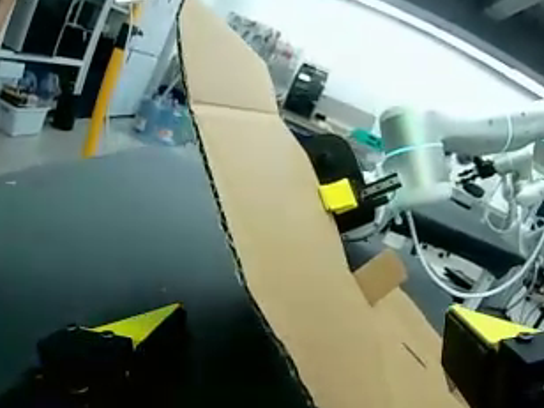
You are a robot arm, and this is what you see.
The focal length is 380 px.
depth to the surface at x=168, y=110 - 366 centimeters
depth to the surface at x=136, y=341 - 9 centimeters
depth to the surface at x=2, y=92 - 223 centimeters
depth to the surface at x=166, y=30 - 415 centimeters
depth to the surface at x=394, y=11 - 420 centimeters
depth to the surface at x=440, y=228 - 133 centimeters
